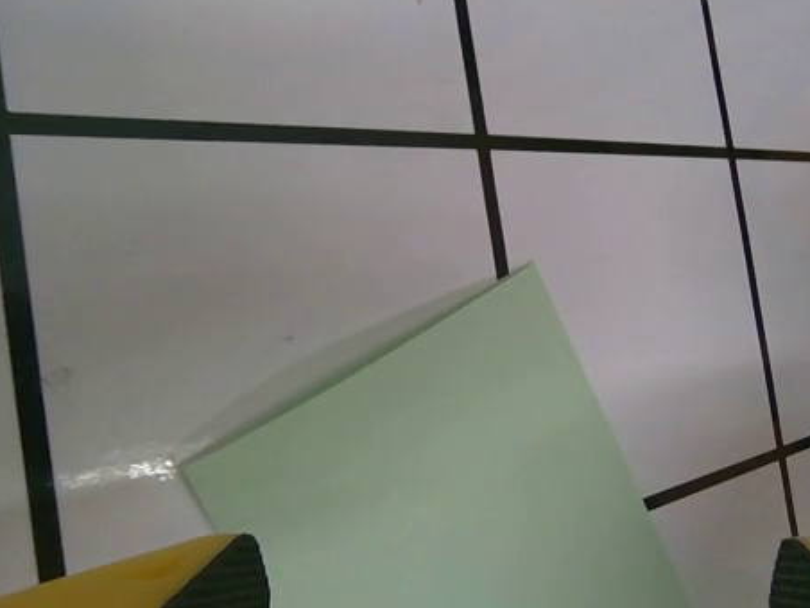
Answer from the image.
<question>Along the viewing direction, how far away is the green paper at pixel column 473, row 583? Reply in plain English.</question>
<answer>It's roughly 0.160 meters from the lens.</answer>
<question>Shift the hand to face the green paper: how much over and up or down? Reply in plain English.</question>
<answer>Shift it 0.010 meters to the left and 0.054 meters down.</answer>
